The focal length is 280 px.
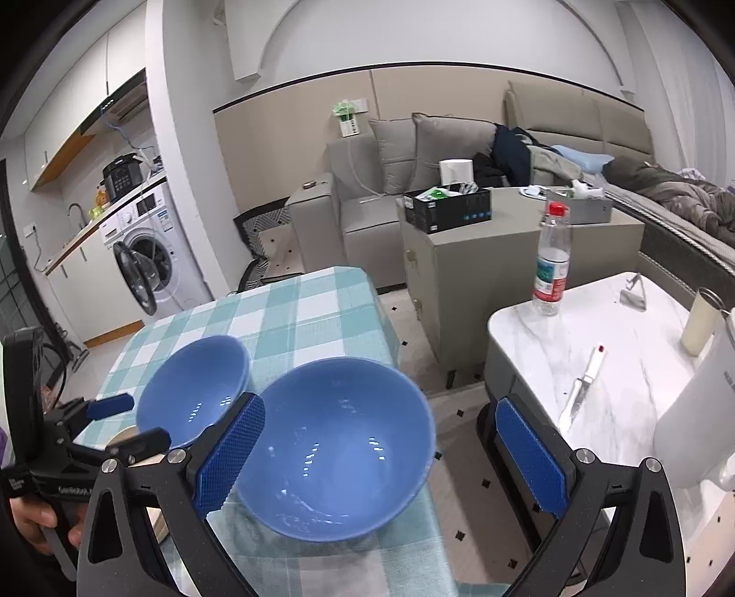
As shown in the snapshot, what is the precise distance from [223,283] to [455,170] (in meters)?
1.324

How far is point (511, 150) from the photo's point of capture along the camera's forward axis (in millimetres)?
1051

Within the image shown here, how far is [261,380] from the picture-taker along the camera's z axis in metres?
0.377

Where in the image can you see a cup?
(698, 326)

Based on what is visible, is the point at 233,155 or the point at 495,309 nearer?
the point at 495,309

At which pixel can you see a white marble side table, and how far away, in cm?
(597,331), 44.5 cm

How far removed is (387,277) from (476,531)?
1037 millimetres

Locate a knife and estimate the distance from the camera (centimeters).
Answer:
(584,386), 35.5 centimeters

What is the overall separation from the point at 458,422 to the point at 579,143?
2137 millimetres

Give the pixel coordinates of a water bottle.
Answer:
[551,262]

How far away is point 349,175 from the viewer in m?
1.518

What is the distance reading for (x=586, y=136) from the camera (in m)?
1.383

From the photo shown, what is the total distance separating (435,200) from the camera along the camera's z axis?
0.539 m

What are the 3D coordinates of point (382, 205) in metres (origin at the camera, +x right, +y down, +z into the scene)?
(0.010, -0.549, 1.303)

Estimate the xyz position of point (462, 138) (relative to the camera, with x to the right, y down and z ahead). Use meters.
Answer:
(0.376, -0.829, 1.072)

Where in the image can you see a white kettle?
[698, 423]

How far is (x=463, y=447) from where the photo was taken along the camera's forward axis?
2.220 ft

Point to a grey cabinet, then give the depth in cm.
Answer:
(506, 257), 56.2 cm

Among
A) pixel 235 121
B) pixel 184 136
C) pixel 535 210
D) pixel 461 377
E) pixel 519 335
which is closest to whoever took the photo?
pixel 519 335

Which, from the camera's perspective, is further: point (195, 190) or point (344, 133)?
point (344, 133)

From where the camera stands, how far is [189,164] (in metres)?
1.039

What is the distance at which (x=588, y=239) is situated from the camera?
55.0 centimetres

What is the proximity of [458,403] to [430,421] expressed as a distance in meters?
0.655
